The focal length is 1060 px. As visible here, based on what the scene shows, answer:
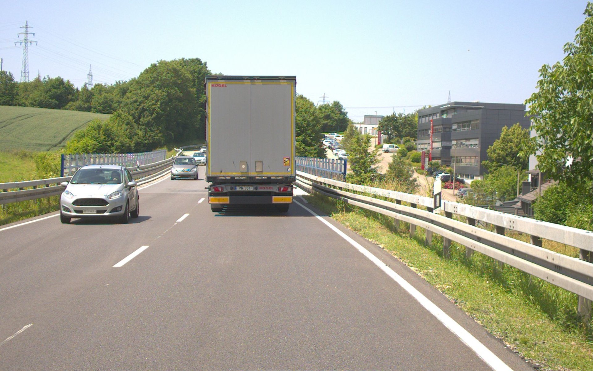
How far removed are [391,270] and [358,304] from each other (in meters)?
3.79

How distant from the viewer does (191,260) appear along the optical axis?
54.7 ft

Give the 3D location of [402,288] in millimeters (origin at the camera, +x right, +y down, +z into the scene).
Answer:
(1328, 1310, 13038)

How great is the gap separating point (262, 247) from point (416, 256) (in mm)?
3020

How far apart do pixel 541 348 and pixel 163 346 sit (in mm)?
3192

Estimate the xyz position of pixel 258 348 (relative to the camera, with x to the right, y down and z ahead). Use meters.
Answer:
(-0.30, 1.38, 8.79)

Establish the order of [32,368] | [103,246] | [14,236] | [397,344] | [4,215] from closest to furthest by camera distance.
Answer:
[32,368], [397,344], [103,246], [14,236], [4,215]

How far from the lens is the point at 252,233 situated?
22992 millimetres

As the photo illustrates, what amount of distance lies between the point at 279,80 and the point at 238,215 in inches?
155

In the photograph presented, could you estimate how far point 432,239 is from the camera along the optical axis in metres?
20.3

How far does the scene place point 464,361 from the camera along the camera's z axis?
326 inches

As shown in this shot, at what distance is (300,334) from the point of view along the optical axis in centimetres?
969

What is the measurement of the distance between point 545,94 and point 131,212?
10956mm

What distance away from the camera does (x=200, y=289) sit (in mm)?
12875

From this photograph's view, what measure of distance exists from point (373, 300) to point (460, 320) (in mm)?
1706

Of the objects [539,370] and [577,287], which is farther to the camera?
[577,287]

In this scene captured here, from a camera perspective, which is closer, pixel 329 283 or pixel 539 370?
pixel 539 370

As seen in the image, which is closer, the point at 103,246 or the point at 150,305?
the point at 150,305

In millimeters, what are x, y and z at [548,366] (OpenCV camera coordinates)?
(1997, 1442, 8330)

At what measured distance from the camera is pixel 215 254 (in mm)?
17895

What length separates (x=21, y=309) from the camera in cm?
1109

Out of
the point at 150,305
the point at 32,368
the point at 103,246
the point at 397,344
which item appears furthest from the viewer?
the point at 103,246

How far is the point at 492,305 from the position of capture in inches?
469
